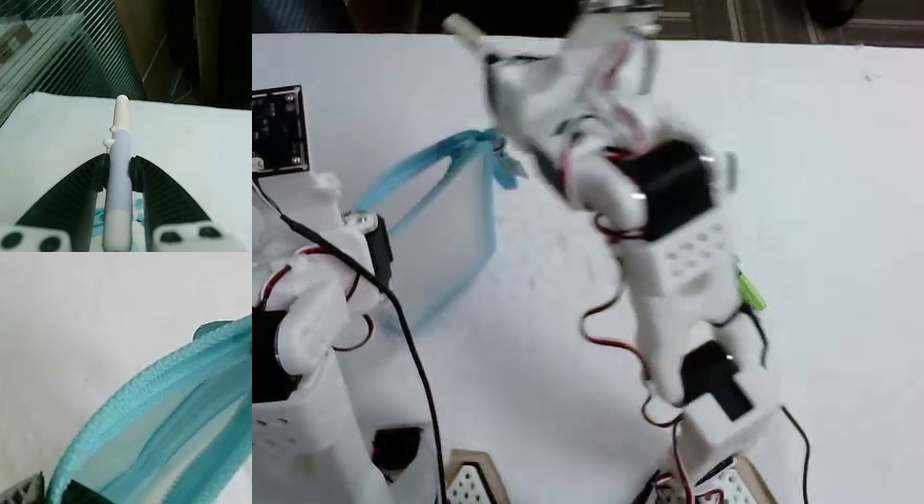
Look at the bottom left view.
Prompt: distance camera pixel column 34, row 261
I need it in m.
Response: 0.403 metres

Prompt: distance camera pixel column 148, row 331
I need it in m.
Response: 0.388 metres

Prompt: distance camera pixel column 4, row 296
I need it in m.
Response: 0.384 metres

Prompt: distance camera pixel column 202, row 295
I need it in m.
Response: 0.408 metres

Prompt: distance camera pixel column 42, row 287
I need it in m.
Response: 0.393 metres

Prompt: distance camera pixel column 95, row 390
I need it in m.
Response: 0.360 metres

